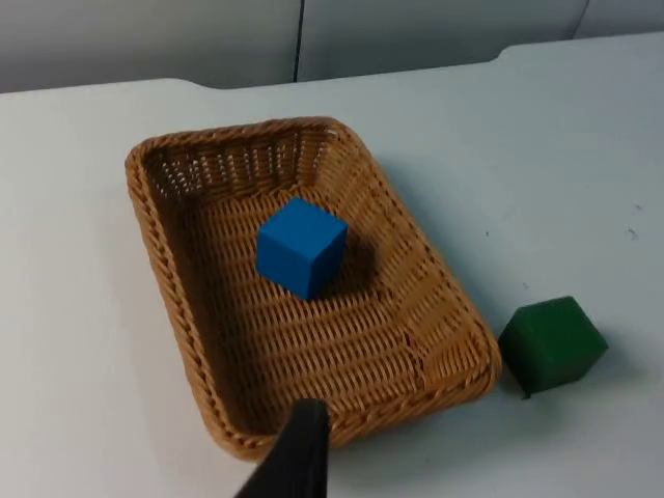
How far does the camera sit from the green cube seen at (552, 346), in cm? That's 45.8 centimetres.
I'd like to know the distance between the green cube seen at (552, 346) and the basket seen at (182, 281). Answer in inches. My estimate is 10.5 inches.
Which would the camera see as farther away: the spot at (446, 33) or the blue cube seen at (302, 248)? My answer is the spot at (446, 33).
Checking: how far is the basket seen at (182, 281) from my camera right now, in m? The basket seen at (182, 281) sits about 0.445 metres away.
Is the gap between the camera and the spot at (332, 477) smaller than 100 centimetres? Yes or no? Yes.
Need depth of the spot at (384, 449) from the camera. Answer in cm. Somewhere near 44.4 centimetres.
